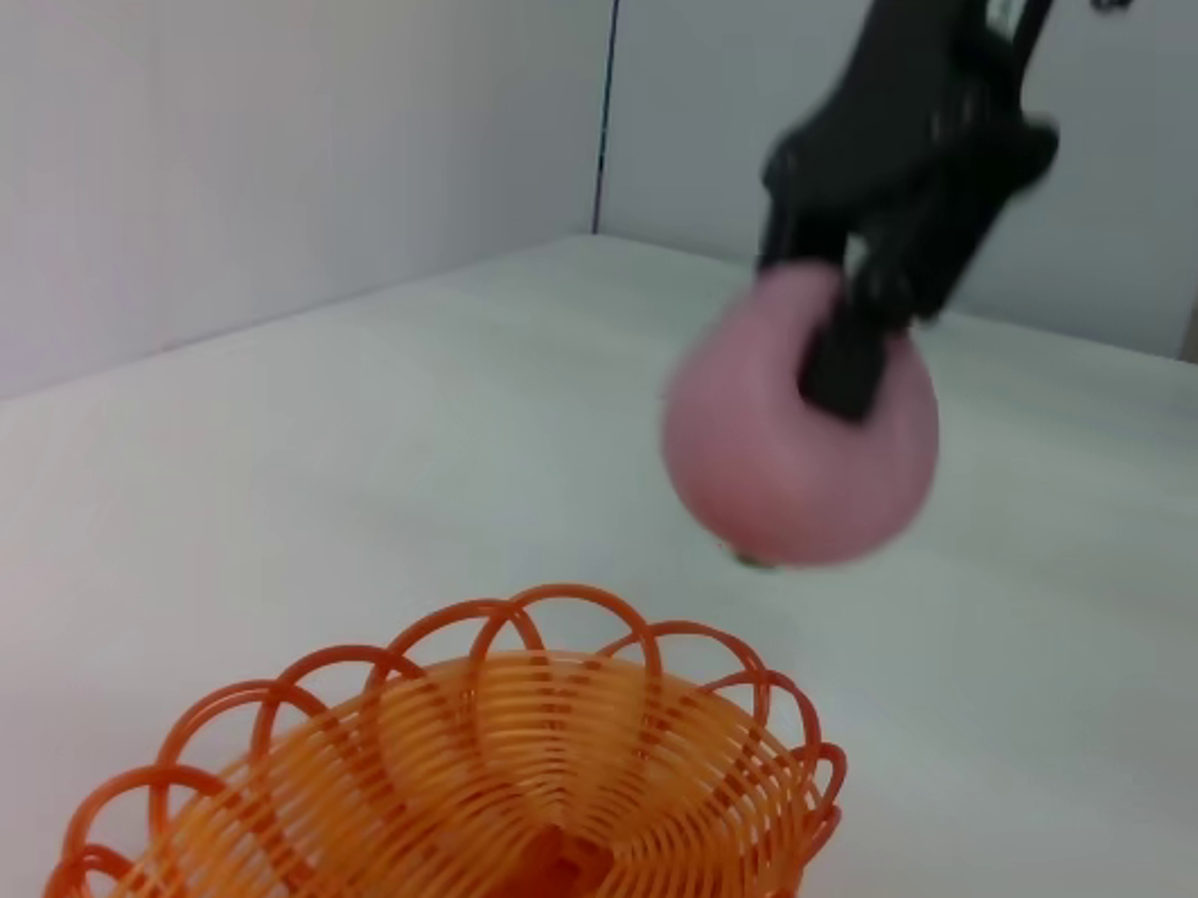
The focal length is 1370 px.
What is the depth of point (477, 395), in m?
0.567
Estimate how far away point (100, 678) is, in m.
0.347
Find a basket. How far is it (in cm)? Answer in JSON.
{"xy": [450, 856], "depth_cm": 28.0}
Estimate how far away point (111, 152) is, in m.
0.503
